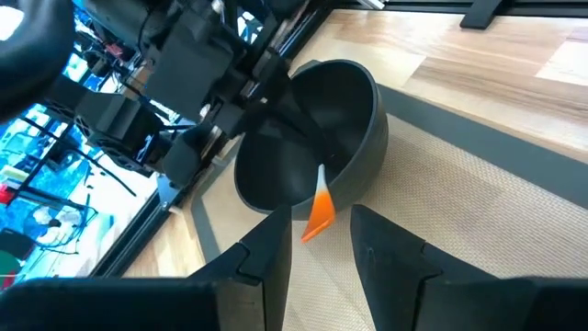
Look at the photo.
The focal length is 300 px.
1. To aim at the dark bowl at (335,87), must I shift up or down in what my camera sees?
up
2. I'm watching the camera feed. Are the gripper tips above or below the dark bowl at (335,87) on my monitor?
below
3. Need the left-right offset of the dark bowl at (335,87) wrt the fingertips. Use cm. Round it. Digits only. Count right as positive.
3
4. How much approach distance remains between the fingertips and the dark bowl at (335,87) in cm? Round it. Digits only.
20
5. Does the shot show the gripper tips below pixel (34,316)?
no
